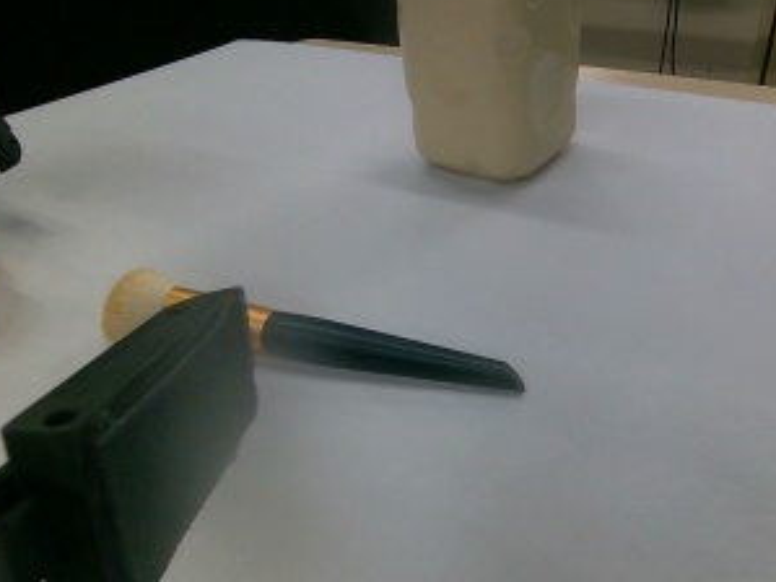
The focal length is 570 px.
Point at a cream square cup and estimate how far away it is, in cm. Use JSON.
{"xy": [489, 9], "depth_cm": 26.3}
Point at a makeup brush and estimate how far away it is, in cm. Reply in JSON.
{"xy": [302, 339], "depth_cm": 20.9}
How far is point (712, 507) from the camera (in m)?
0.157
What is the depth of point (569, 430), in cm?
18.2
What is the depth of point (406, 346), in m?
0.206
